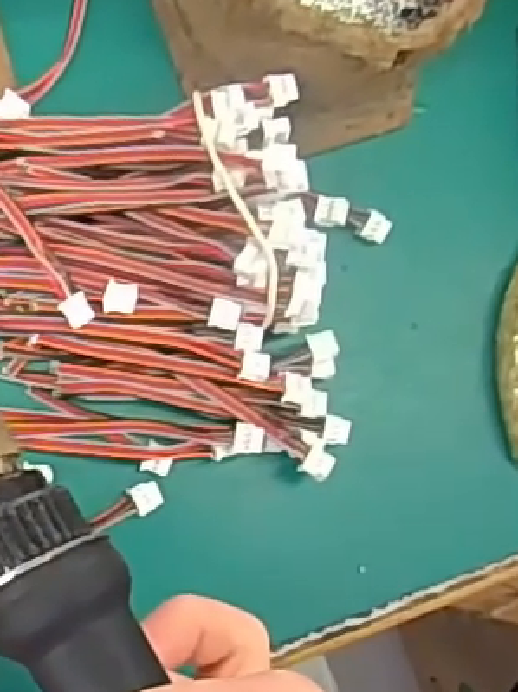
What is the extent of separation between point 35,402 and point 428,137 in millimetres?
140

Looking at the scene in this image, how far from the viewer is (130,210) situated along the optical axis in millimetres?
259

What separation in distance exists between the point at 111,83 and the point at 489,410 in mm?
145

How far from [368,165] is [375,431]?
7.8 centimetres

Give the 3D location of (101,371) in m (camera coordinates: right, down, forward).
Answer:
(-0.042, 0.007, 0.260)

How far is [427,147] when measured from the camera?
302mm

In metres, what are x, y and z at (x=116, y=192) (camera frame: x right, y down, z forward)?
(-0.037, -0.039, 0.259)

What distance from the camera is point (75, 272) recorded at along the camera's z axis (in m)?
0.253

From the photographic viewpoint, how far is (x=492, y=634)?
2.774ft

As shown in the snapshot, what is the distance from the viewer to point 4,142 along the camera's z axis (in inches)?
10.35

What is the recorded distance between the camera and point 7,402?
262 mm

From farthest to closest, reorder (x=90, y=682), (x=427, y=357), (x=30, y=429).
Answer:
1. (x=427, y=357)
2. (x=30, y=429)
3. (x=90, y=682)

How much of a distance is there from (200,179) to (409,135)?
7.6 centimetres

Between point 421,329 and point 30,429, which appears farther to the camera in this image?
point 421,329

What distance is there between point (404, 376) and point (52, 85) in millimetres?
129

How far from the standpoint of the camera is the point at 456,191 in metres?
0.302

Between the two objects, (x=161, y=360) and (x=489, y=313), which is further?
(x=489, y=313)

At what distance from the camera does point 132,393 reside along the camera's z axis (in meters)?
0.262

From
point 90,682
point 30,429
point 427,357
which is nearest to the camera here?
point 90,682

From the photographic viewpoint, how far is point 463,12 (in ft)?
0.886

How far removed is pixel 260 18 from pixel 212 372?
9.0 cm

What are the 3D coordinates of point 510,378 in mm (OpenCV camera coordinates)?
(72, 10, 292)

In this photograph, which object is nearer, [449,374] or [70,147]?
[70,147]
